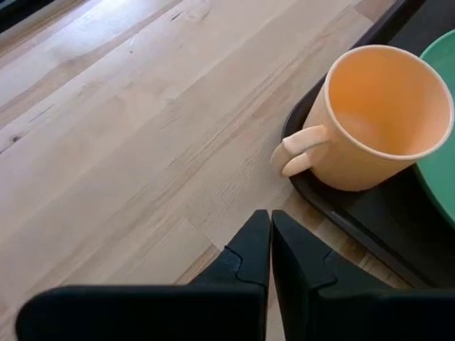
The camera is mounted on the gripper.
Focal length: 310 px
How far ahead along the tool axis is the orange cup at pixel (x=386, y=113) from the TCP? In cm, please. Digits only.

16.3

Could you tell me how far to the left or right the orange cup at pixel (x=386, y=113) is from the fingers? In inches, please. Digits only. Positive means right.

+4.2

